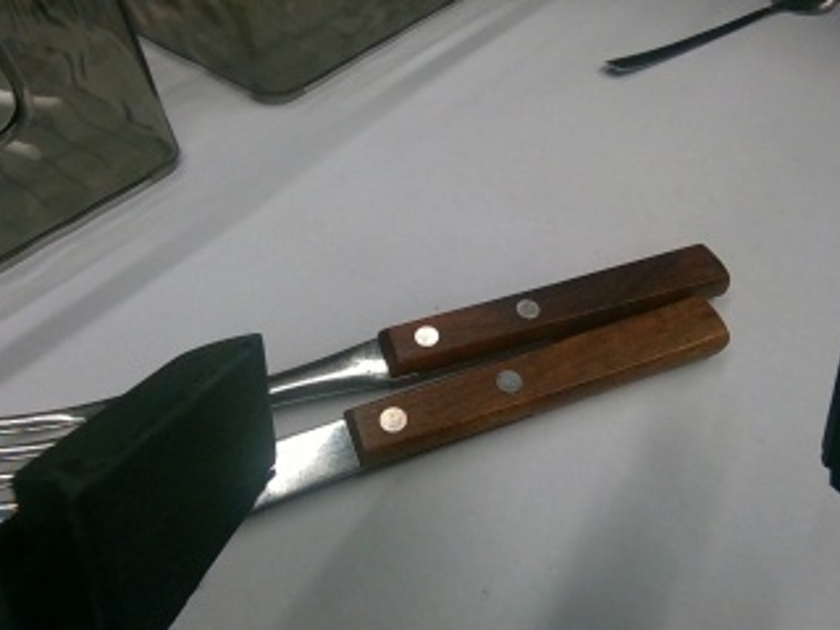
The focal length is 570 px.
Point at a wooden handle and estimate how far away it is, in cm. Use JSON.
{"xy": [513, 387], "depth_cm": 13.3}
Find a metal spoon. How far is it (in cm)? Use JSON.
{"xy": [628, 64], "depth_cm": 24.2}
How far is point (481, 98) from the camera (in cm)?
21.9
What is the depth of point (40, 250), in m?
0.154
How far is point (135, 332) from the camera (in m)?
0.143
